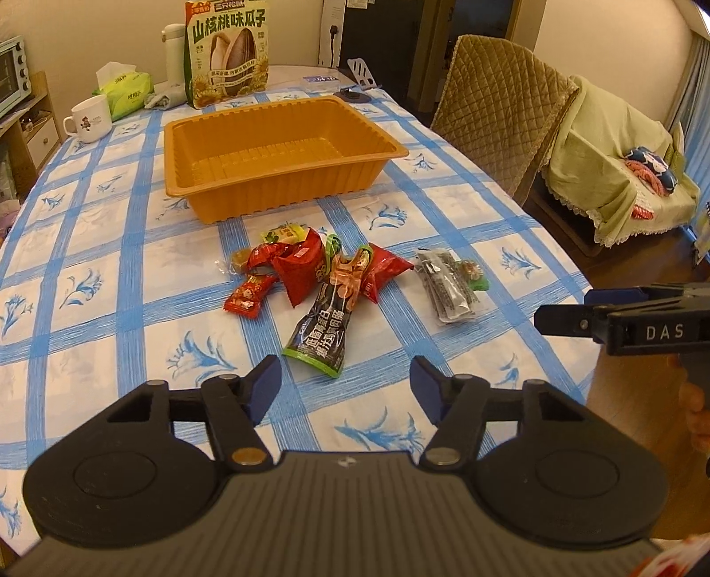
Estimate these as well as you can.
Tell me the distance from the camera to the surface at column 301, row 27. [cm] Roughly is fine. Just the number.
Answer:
108
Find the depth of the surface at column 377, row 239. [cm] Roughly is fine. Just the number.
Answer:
36
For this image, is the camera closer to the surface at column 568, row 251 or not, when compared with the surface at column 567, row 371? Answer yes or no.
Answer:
No
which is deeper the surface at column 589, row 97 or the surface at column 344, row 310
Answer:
surface at column 589, row 97
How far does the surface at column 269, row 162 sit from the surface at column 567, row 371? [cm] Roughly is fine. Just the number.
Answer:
46
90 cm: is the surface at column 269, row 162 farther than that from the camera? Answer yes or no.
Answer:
No
